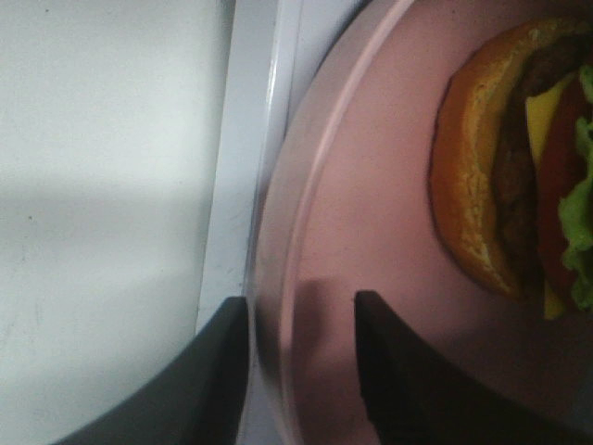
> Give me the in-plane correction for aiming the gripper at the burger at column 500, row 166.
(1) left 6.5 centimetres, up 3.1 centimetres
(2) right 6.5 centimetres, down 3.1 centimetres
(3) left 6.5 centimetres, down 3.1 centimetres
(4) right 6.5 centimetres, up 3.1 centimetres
4
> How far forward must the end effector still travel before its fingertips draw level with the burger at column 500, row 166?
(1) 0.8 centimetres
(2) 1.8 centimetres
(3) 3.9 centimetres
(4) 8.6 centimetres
3
